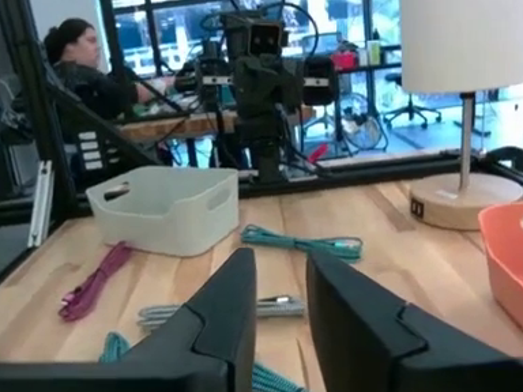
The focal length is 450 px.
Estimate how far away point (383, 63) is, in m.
4.31
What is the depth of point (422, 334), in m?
0.07
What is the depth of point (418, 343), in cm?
6.4
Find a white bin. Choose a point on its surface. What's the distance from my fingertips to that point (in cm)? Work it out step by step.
Where the fingertips would meet: at (290, 271), depth ≈ 10.9 cm
White bin: at (175, 214), depth ≈ 55.4 cm
Forward = object depth − fingertip depth = 55.4 − 10.9 = 44.5 cm
Right of the fingertips ≈ -10.1 cm
Down from the fingertips ≈ 0.4 cm
Total distance = √(forward² + right² + down²) = √(44.5² + (-10.1)² + 0.4²) = 45.6 cm
